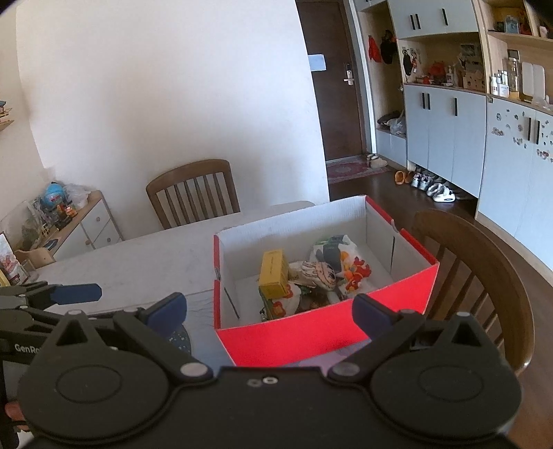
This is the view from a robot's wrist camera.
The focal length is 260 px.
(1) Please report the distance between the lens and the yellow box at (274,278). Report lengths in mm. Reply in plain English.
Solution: The range from the camera to the yellow box at (274,278) is 340 mm.
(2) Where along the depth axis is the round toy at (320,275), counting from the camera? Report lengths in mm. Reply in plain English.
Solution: The image puts the round toy at (320,275) at a depth of 364 mm.
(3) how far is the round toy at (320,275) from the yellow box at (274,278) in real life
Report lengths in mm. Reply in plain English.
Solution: The Euclidean distance from the yellow box at (274,278) to the round toy at (320,275) measures 71 mm.
